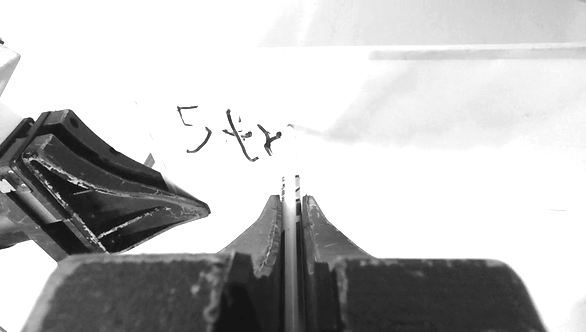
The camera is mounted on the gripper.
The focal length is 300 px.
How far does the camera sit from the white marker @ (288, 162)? 5.9 inches
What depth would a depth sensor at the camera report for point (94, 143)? 8.3 inches
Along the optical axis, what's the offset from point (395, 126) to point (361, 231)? 2.4 inches
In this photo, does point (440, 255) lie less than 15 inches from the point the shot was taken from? yes
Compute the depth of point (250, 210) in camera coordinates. 9.5 inches
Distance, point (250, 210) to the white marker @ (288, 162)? 4.1 inches
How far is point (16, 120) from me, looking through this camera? 7.4 inches
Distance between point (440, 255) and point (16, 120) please 12.3 inches
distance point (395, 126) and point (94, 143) 8.1 inches
